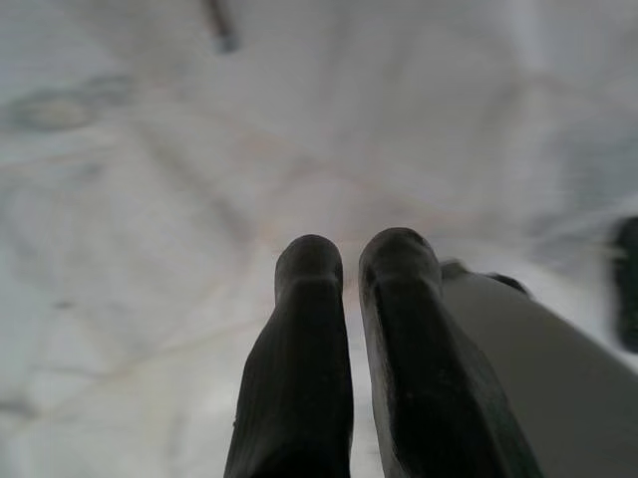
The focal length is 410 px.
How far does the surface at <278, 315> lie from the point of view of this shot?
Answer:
7.3 centimetres
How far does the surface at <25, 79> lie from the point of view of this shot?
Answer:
80.5 centimetres
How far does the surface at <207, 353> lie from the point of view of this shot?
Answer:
65.5 centimetres
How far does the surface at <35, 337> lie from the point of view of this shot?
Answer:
76.8 centimetres
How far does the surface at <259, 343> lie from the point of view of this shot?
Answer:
7.1 centimetres
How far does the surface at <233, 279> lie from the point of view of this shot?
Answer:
63.4 centimetres
